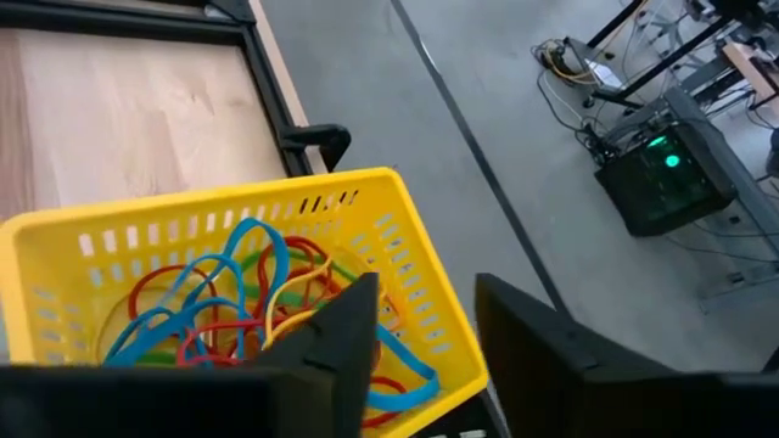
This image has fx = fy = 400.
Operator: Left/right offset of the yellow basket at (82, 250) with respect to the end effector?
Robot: Left: 11.7 cm.
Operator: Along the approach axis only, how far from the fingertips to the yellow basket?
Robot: 2.7 cm.
